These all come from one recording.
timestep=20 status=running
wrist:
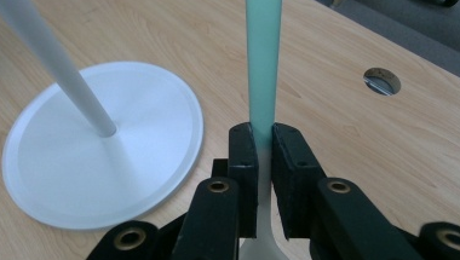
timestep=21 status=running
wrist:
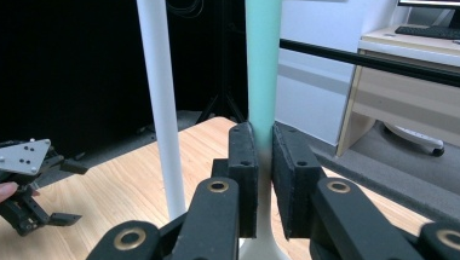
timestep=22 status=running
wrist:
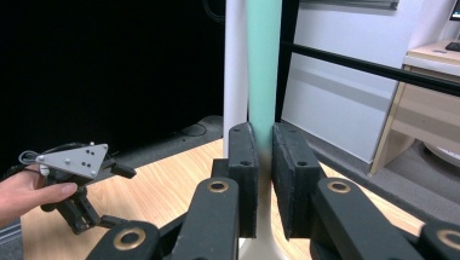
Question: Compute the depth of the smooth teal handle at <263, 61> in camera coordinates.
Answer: 0.085 m

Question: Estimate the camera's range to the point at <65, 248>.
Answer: 0.436 m

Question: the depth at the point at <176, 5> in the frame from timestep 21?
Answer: 1.506 m

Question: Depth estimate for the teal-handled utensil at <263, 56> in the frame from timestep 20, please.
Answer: 0.082 m

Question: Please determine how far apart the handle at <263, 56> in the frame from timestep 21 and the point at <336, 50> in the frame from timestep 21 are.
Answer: 1.184 m

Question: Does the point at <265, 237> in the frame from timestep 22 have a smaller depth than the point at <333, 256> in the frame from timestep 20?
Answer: No

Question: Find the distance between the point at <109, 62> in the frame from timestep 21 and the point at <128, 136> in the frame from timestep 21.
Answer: 0.493 m

